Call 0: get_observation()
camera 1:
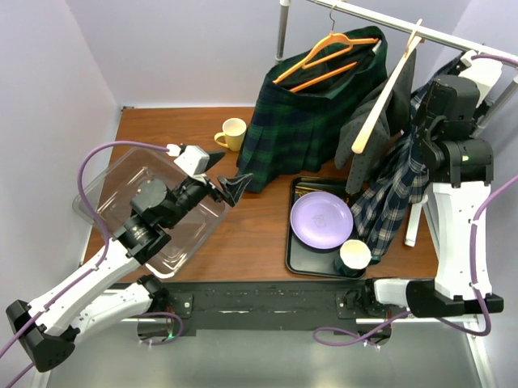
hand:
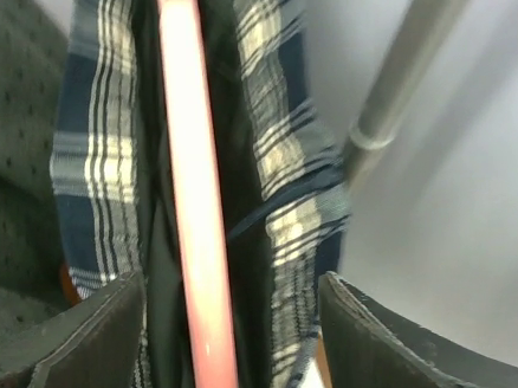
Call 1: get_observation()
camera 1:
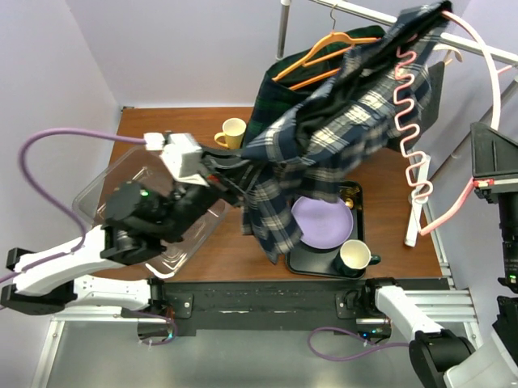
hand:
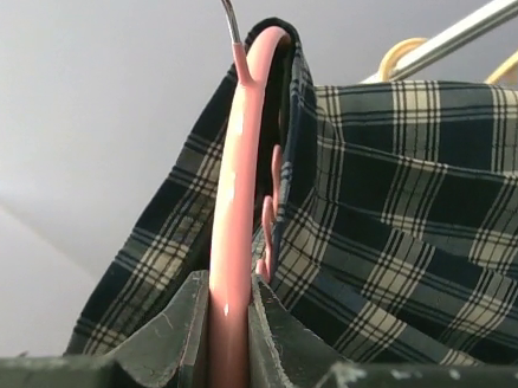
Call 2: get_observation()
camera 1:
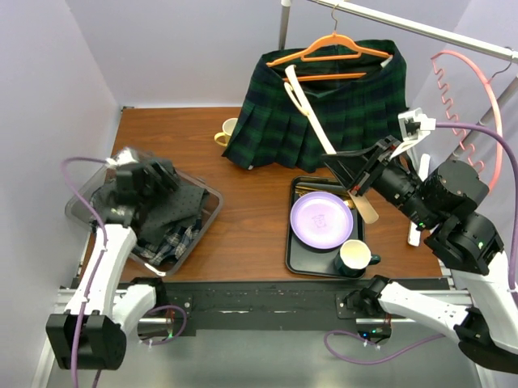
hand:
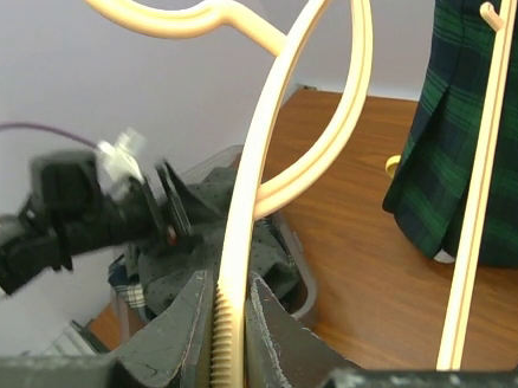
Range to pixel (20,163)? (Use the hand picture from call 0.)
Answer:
26.3 centimeters.
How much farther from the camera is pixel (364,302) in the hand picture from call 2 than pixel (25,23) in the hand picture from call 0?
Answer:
36.3 centimeters.
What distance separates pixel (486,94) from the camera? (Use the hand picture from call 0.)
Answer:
29.4 centimeters.
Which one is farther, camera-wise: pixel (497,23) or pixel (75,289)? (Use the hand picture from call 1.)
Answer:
Pixel (75,289).
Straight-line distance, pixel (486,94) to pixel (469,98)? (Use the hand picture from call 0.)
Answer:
1.1 centimeters.
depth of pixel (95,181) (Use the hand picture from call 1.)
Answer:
98.5 centimeters.
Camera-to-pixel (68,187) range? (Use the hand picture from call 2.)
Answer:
48.5 centimeters.
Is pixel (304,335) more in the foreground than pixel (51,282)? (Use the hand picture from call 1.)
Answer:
Yes.
